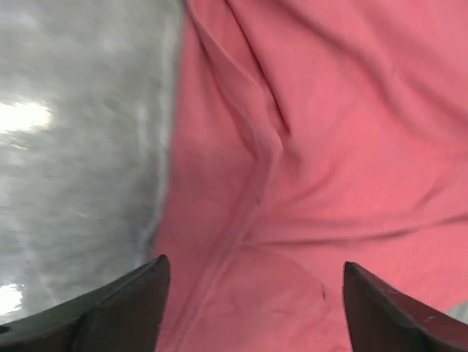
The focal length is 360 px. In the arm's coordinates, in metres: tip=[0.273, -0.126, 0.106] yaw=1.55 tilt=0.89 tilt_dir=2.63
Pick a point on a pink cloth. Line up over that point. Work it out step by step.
Pink cloth: pixel (386, 135)
Spot straight below the gripper: (186, 236)
Error right in the image ~ 0.168 m
Error up in the image ~ 0.073 m
Image right, in the arm's axes = (cos(yaw), sin(yaw)) = (cos(1.55), sin(1.55)) = (0.021, 1.000)
Image up, in the arm's axes = (-sin(yaw), cos(yaw)) = (-1.000, 0.021)
Move = error right * image right + error up * image up = 0.168 * (0.021, 1.000) + 0.073 * (-1.000, 0.021) = (-0.069, 0.170) m
New position = tip + move = (0.273, -0.126) + (-0.069, 0.170) = (0.204, 0.044) m
Distance to move = sqrt((-0.069)**2 + 0.170**2) = 0.183 m
Lined up before the move (within 0.02 m)? 0.183 >= 0.02, so no
